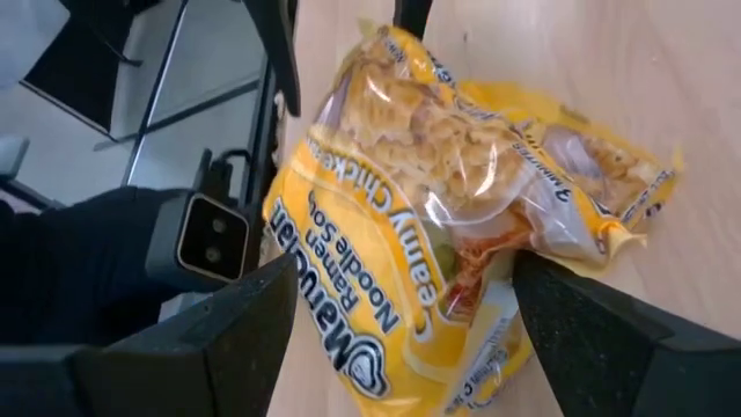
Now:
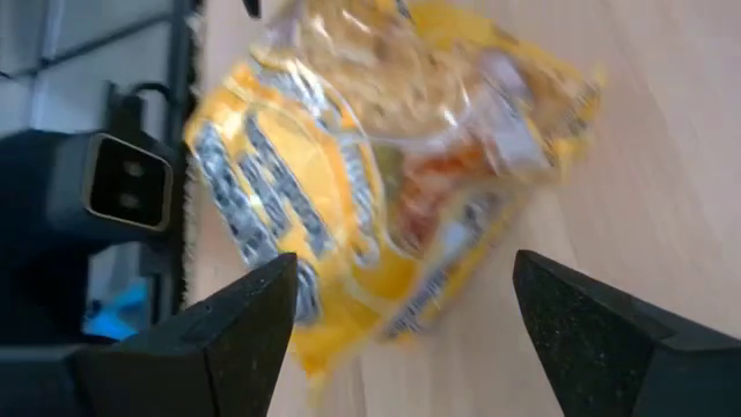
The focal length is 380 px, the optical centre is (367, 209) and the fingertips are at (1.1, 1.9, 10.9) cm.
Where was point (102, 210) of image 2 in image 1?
[191, 263]
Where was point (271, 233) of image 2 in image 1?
[341, 307]
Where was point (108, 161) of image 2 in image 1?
[198, 218]
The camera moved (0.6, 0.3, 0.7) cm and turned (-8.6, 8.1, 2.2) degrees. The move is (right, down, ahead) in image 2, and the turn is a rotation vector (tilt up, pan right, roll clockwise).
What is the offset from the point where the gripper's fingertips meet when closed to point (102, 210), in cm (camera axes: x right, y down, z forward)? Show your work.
Match in image 1: (191, 263)
Lens distortion: small, but the shift is too small to rely on once the turn is undone
Depth by eye ≈ 17.5 cm
Right of the camera ≈ -12.4 cm
Down from the camera ≈ 0.0 cm
From the fingertips = (right, down, depth) − fingertips = (-12.4, 0.0, 17.5) − (1.1, 1.9, 10.9) = (-13.5, -1.9, 6.6) cm
If I closed now, would that point be between the fingertips? no
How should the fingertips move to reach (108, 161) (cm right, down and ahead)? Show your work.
Match in image 1: (198, 218)
Lens distortion: small, but the shift is too small to rely on once the turn is undone
Depth by eye ≈ 18.2 cm
Right of the camera ≈ -12.6 cm
Down from the camera ≈ -2.3 cm
From the fingertips = (right, down, depth) − fingertips = (-12.6, -2.3, 18.2) − (1.1, 1.9, 10.9) = (-13.7, -4.2, 7.3) cm
If I closed now, would that point be between the fingertips? no
